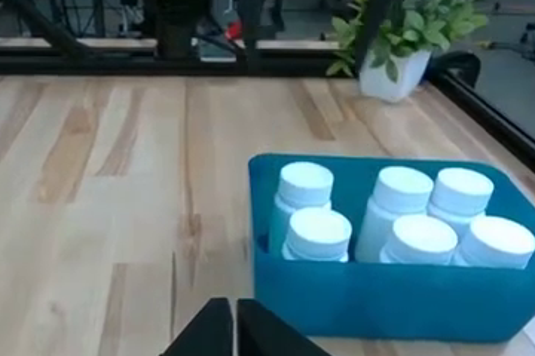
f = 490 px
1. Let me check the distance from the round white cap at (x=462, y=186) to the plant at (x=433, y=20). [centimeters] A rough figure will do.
32 cm
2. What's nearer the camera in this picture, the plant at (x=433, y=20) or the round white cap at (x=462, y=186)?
the round white cap
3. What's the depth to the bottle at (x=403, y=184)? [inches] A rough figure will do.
13 in
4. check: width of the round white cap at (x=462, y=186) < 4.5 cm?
yes
